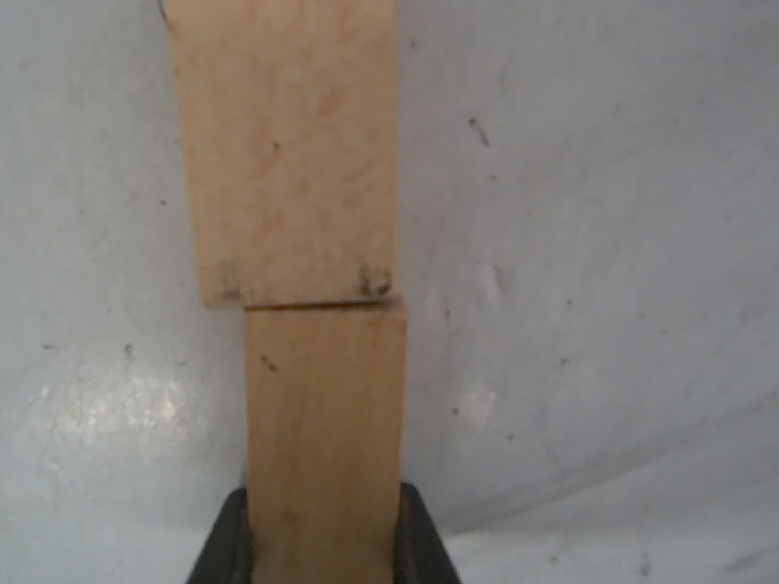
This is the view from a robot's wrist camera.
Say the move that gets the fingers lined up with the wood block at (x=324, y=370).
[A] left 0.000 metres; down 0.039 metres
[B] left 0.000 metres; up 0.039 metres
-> B
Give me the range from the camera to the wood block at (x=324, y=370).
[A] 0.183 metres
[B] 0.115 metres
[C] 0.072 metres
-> C
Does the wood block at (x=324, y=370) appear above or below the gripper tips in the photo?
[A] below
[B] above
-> B
